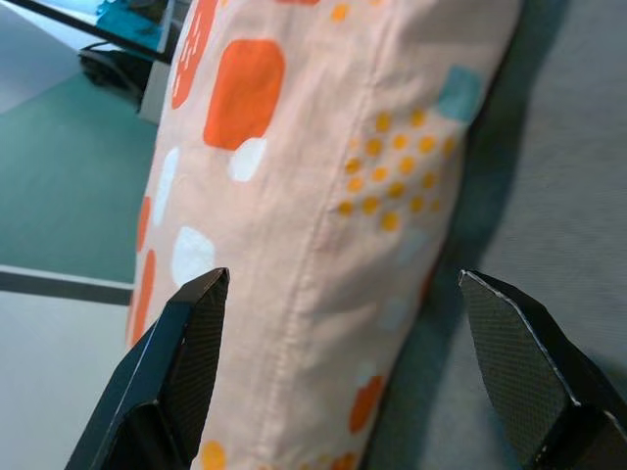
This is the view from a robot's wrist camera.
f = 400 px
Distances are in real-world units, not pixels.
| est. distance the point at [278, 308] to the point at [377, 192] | 0.065 metres |
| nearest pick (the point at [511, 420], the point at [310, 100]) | the point at [511, 420] |
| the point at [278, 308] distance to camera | 0.170 metres |
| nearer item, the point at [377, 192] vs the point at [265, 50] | the point at [377, 192] |
